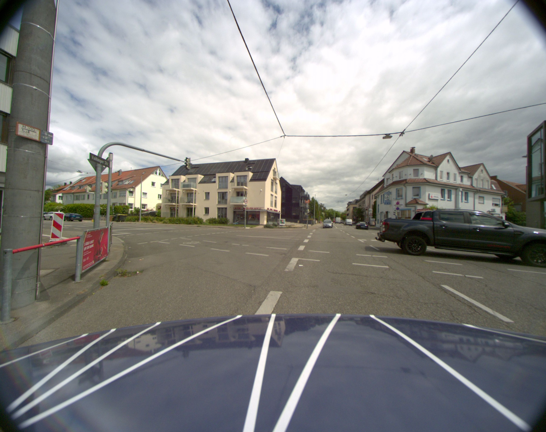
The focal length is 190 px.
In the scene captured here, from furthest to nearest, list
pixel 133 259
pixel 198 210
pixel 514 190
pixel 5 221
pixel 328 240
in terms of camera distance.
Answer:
pixel 514 190 > pixel 198 210 > pixel 328 240 > pixel 133 259 > pixel 5 221

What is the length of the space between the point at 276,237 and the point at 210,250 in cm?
684

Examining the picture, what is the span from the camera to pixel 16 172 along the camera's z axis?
9.36 feet

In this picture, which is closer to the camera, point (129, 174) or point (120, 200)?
point (120, 200)

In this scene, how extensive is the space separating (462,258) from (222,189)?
3179cm

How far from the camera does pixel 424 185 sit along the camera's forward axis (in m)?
28.9

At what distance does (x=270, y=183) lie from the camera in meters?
34.2

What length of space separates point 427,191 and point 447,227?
26.9 m

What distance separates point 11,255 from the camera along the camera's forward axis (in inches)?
111

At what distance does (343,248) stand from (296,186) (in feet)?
135

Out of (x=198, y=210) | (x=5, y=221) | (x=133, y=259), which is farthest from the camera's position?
(x=198, y=210)

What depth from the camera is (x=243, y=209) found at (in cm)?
3279

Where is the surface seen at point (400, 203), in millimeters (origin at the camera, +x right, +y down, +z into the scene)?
(17669, -2031, 26806)

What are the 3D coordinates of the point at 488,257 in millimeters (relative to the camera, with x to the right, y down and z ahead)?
(7274, 1315, 6493)

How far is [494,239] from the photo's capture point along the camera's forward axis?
6.39m

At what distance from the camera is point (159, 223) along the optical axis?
105 feet

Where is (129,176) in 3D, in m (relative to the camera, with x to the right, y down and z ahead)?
(-37.50, -10.70, 49.74)

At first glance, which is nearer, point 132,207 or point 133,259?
point 133,259

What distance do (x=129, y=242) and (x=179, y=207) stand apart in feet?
91.6

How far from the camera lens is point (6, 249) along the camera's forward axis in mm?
2798

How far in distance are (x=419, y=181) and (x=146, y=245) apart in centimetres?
3506

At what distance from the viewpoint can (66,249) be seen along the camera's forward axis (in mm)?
3699

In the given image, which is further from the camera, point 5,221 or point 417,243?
point 417,243
